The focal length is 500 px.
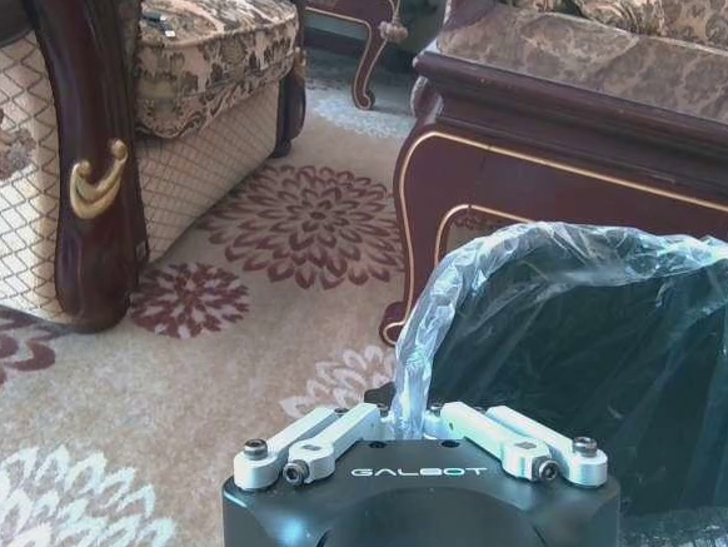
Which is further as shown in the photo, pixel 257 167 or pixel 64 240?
pixel 257 167

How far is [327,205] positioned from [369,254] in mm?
228

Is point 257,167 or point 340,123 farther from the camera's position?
point 340,123

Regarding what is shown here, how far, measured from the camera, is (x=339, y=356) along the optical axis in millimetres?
868

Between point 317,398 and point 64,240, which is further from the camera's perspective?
point 317,398

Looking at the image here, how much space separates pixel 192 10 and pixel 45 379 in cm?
63.0

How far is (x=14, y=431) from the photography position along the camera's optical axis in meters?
0.662

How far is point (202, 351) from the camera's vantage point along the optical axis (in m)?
0.830

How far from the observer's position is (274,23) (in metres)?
0.983

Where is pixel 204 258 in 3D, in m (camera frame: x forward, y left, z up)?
(1.032, 0.331, 0.031)

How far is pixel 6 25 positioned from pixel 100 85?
123 mm

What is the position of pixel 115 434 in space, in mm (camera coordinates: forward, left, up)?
(680, 343, -223)

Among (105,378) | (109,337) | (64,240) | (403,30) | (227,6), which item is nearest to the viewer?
(64,240)

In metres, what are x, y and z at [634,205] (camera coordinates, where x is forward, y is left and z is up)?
(0.660, -0.369, 0.092)

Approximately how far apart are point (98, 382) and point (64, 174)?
1.014 ft

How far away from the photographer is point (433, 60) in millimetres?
596

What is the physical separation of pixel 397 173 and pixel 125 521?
576 millimetres

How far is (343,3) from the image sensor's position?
1740 mm

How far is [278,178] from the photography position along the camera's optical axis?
1.368m

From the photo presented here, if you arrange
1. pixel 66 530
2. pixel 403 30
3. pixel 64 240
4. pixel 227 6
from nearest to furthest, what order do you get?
pixel 66 530
pixel 64 240
pixel 227 6
pixel 403 30

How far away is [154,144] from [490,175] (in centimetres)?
54.5

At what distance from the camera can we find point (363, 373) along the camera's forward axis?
84.4 cm

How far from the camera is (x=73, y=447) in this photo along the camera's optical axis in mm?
656
